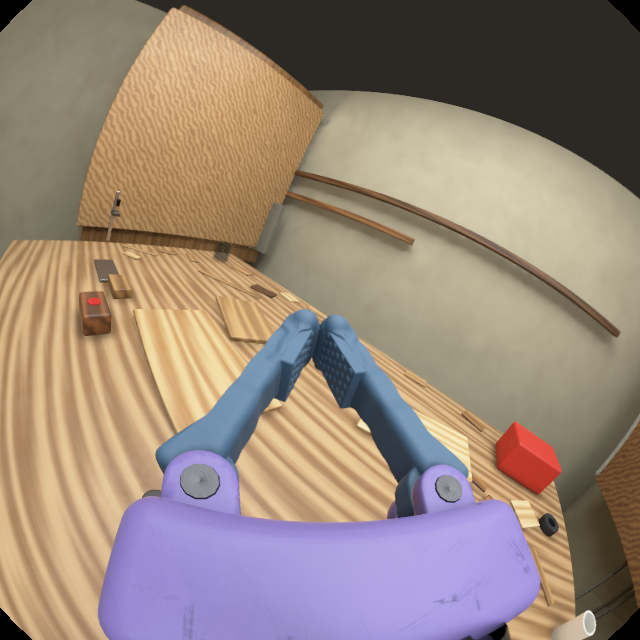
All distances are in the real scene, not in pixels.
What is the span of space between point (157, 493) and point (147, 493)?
0.01 m

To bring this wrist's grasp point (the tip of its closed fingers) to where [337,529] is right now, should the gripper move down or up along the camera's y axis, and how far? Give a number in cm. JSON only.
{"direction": "down", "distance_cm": 2.9}

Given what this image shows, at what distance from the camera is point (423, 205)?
5.506 feet

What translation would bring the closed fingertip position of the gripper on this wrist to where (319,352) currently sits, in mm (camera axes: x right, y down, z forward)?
(2, 8, -9)

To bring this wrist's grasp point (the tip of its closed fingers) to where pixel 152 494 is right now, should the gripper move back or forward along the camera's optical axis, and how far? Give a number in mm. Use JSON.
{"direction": "forward", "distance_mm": 32}

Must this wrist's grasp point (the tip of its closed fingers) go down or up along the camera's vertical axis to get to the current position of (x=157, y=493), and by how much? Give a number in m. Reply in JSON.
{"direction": "down", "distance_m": 0.155}

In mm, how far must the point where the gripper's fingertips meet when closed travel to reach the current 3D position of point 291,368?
43

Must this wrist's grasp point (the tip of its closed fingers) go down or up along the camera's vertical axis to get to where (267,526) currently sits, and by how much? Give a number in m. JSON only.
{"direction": "down", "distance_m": 0.027}

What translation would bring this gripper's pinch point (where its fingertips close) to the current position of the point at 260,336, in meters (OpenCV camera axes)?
(-0.190, 0.046, 0.688)

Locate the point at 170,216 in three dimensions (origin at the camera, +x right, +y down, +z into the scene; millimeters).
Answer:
(-1041, -720, 1499)

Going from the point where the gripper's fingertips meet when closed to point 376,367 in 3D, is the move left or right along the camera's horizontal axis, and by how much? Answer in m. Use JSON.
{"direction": "right", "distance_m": 0.026}

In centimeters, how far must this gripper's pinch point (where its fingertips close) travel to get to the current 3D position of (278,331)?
2.8

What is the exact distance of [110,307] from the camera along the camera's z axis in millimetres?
599

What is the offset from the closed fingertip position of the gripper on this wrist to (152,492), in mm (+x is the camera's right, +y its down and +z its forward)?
(-155, 154, 34)

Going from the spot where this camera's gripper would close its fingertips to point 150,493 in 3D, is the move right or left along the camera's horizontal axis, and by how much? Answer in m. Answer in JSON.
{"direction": "left", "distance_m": 0.156}

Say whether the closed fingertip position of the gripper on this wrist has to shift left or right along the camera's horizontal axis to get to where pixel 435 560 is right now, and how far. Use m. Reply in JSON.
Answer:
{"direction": "right", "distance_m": 0.023}

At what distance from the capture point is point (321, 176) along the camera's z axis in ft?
6.51

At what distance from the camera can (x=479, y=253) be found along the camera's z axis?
1501 millimetres
